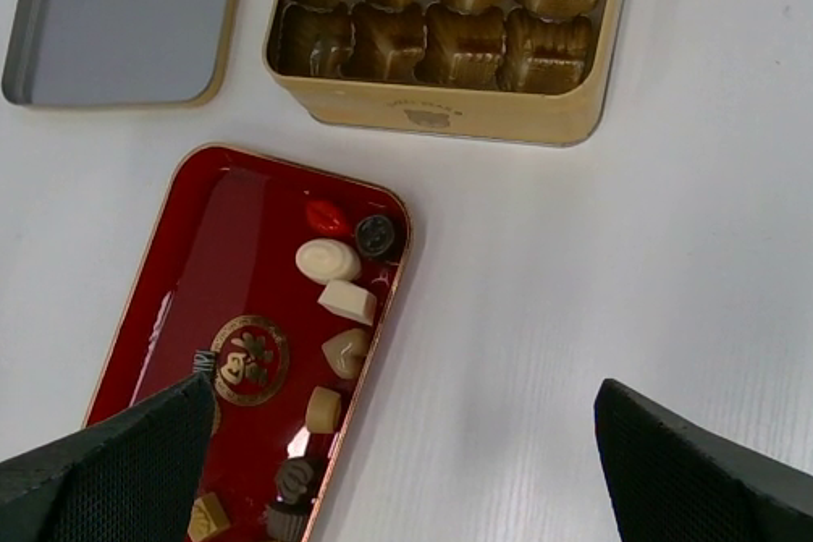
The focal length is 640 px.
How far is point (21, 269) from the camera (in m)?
0.452
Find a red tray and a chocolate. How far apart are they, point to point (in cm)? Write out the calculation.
Red tray: at (219, 277), depth: about 39.9 cm
Chocolate: at (286, 520), depth: about 34.4 cm
Offset in the image plane: about 14.6 cm
Depth offset = 39.9 - 34.4 = 5.5 cm
Total distance = sqrt(offset in the image plane^2 + depth offset^2) = sqrt(14.6^2 + 5.5^2) = 15.6 cm
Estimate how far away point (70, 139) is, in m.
0.454
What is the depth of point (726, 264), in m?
0.313
